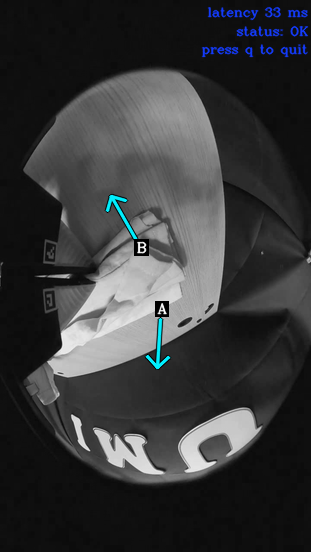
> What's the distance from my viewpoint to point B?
~9.9 cm
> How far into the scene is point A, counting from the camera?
~42.1 cm
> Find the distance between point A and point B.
~51.8 cm
